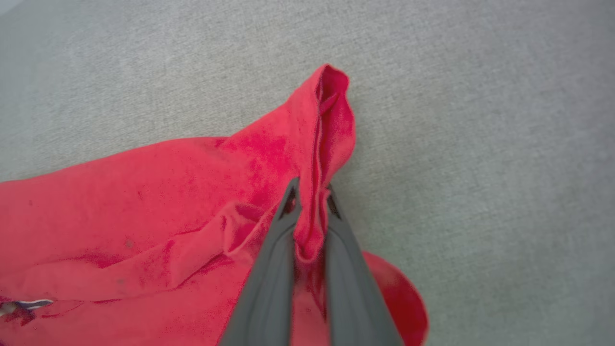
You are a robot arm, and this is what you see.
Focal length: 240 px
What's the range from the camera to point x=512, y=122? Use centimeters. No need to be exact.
Roughly 13cm from the viewpoint.
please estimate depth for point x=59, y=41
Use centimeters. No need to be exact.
Around 22cm.
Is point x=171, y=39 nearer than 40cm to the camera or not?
yes
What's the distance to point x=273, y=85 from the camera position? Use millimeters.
Around 157mm.
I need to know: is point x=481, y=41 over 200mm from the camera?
no
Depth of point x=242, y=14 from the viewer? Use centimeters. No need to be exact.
The camera is 17cm from point x=242, y=14.
